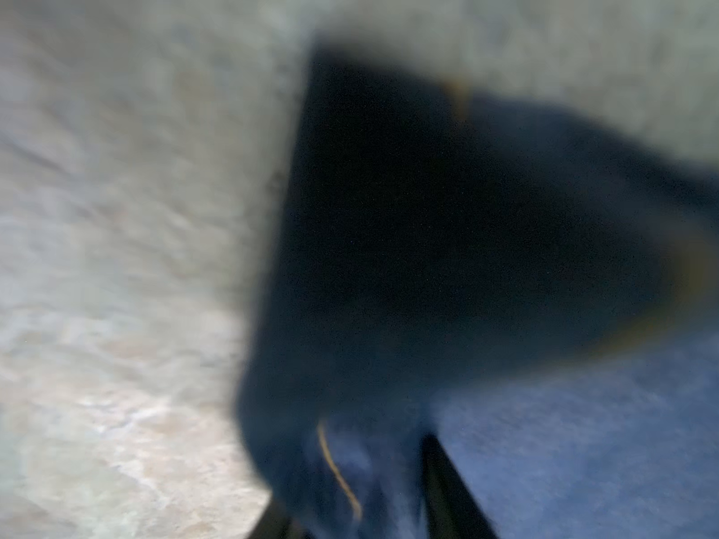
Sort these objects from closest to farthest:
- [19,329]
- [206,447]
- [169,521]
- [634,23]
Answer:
1. [634,23]
2. [19,329]
3. [206,447]
4. [169,521]

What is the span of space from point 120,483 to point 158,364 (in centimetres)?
8.4

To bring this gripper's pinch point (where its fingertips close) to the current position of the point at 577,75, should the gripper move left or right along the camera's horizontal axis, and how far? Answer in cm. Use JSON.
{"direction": "right", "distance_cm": 2.4}

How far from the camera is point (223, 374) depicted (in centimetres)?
7.0

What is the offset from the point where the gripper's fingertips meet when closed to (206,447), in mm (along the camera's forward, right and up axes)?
(1, -51, 0)

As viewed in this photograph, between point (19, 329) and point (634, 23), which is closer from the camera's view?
point (634, 23)

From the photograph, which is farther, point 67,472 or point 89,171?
point 67,472

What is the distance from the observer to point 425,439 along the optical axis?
8.3cm

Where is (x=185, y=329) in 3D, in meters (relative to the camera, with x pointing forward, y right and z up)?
(0.061, -0.035, -0.011)

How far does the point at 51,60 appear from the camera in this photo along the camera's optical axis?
0.04 metres

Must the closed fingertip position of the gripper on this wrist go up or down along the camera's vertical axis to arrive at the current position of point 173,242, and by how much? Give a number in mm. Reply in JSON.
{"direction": "up", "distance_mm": 56}

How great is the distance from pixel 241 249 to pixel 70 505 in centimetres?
16.2

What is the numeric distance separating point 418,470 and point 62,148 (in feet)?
0.33

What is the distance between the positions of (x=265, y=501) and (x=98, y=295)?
0.12 m

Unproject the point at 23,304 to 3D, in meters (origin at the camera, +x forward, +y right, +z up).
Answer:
(0.057, -0.062, -0.006)

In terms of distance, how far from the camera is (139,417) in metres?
0.08

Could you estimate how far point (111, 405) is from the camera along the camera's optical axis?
79mm

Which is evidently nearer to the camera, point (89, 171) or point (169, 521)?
point (89, 171)

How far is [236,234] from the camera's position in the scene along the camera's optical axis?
1.90 inches

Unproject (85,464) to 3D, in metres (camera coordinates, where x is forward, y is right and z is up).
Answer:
(0.103, -0.092, -0.062)

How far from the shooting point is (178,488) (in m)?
0.12

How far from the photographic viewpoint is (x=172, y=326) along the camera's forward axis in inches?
2.40

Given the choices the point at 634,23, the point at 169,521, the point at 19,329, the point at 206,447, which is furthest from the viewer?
the point at 169,521

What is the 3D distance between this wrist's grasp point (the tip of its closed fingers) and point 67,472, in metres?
0.11

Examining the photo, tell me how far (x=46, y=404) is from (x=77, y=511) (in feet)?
0.32

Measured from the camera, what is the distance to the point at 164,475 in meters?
0.11

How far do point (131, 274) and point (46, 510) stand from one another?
0.16 meters
